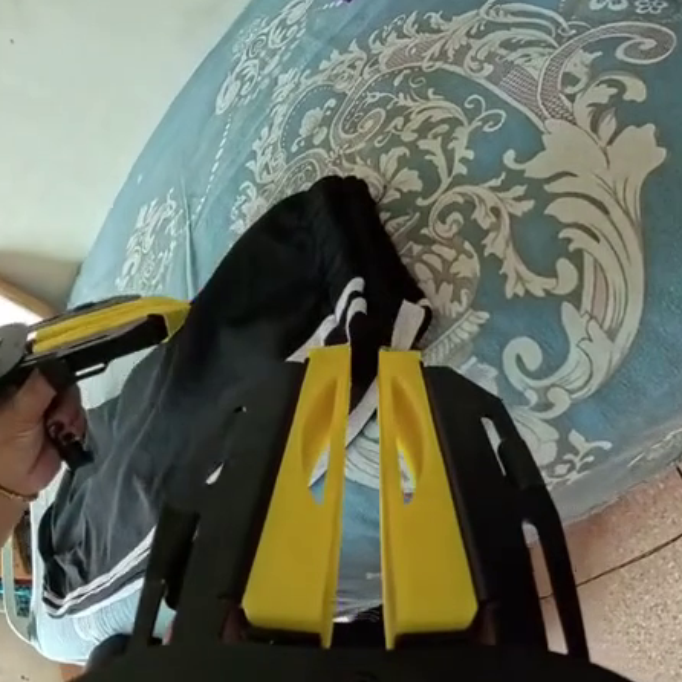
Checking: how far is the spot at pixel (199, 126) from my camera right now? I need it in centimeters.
73.4 cm
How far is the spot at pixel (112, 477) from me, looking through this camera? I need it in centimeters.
56.7 cm
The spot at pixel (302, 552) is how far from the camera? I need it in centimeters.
6.6 cm
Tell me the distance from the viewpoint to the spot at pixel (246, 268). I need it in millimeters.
322 mm
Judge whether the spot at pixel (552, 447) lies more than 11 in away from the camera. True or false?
false
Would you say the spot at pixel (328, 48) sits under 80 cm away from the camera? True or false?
true
